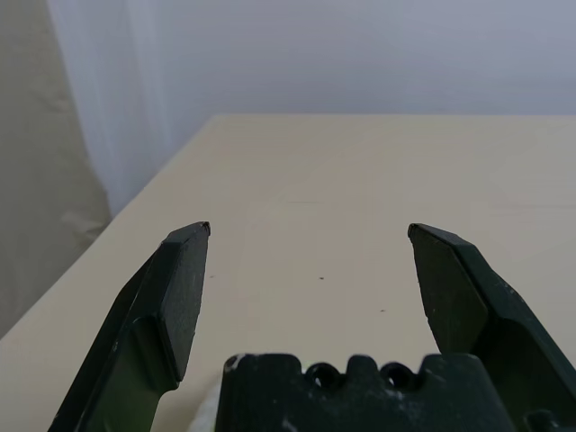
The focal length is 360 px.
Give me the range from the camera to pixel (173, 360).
86 millimetres
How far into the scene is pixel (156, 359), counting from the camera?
84 millimetres
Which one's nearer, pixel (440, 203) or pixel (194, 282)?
pixel (194, 282)
